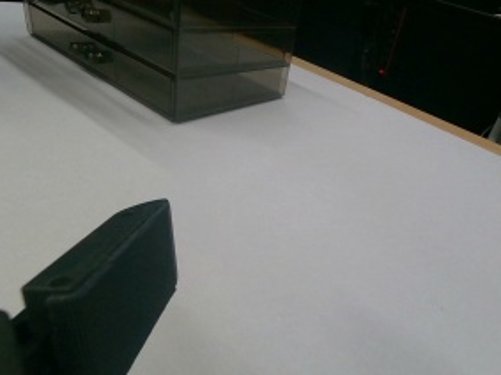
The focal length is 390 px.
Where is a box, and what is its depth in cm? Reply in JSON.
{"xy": [174, 39], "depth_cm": 26.4}
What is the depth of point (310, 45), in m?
1.63
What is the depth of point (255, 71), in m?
0.34
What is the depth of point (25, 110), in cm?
26.5
